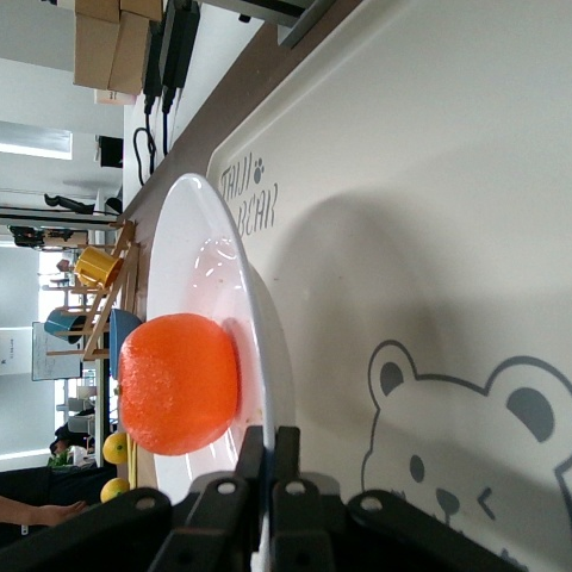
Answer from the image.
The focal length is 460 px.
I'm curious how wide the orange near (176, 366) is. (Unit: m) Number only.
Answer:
0.055
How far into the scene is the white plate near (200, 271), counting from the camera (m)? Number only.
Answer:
0.266
